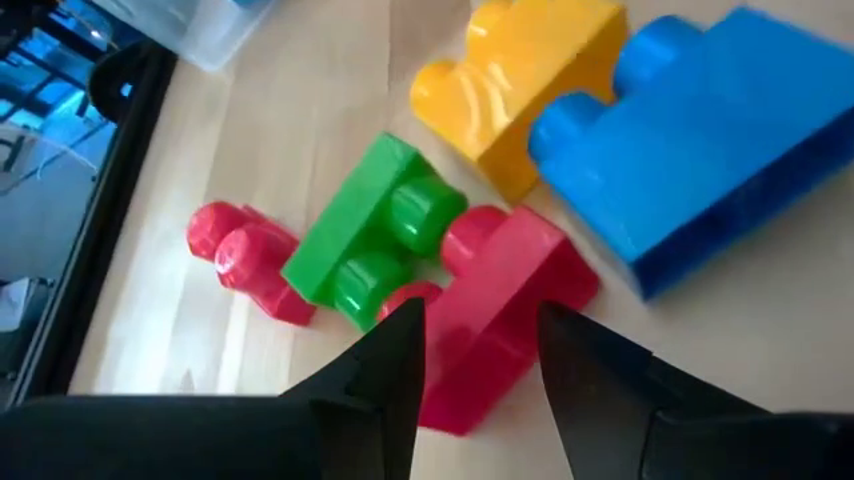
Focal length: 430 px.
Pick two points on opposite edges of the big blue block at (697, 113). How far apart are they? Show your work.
Actual span ≈ 6.3 cm
Endpoints: (638, 32), (771, 216)
Span in the image = √((771 − 638)² + (216 − 32)²) = 227 px
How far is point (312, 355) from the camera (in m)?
0.177
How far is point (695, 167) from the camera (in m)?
0.099
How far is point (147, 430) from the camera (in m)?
0.035
